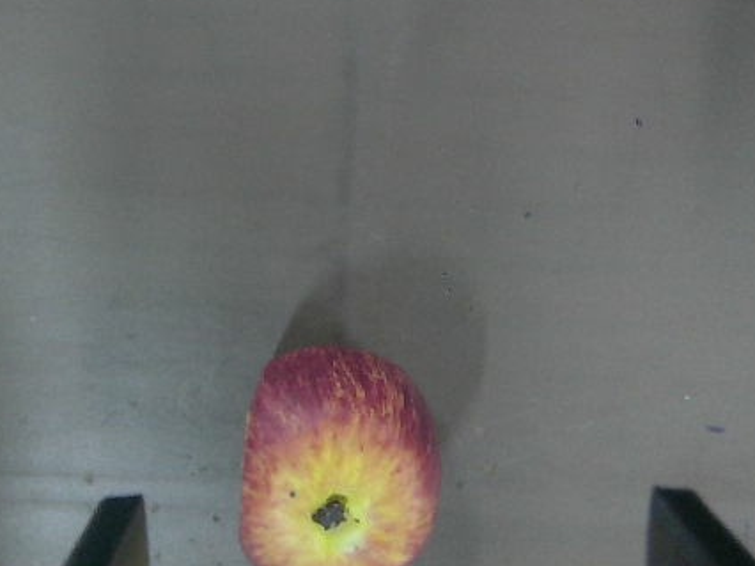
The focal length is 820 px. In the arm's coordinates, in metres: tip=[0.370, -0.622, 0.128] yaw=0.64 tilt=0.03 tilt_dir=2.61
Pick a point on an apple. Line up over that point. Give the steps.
Apple: at (341, 472)
Spot straight below the gripper: (378, 402)
Error right in the image ≈ -0.011 m
Error up in the image ≈ -0.018 m
Image right, in the arm's axes = (cos(yaw), sin(yaw)) = (cos(0.64), sin(0.64)) = (0.802, 0.597)
Image up, in the arm's axes = (-sin(yaw), cos(yaw)) = (-0.597, 0.802)
Move = error right × image right + error up × image up = -0.011 × (0.802, 0.597) + (-0.018) × (-0.597, 0.802) = (0.002, -0.021) m
New position = tip + move = (0.370, -0.622) + (0.002, -0.021) = (0.372, -0.643) m
Distance to move = √(0.002² + (-0.021)²) = 0.021 m
Lined up before moving (within 0.02 m)? 0.021 ≥ 0.02, so no
